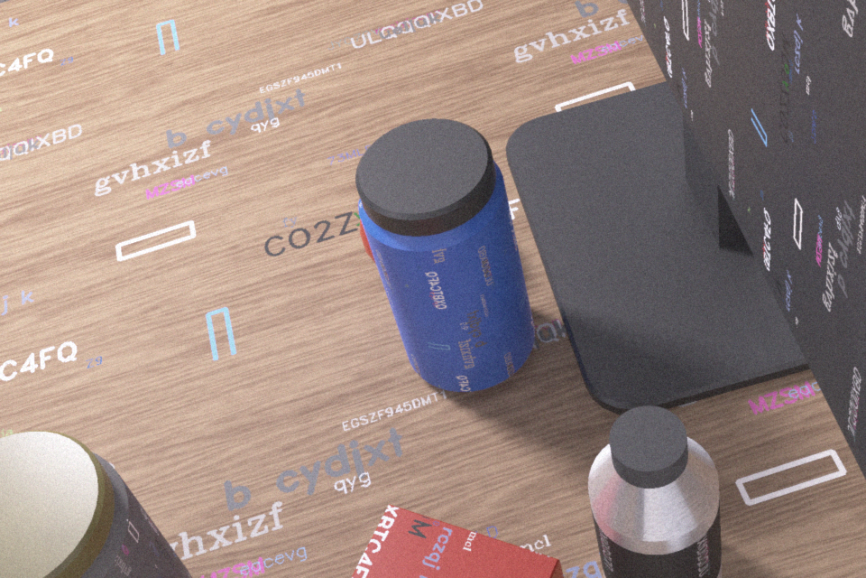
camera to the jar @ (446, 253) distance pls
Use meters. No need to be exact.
0.58 m.
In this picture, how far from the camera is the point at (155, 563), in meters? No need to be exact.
The camera is 0.56 m from the point at (155, 563).
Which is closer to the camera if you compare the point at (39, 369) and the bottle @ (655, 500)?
It's the bottle @ (655, 500).
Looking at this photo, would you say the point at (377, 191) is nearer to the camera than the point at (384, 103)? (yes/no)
yes
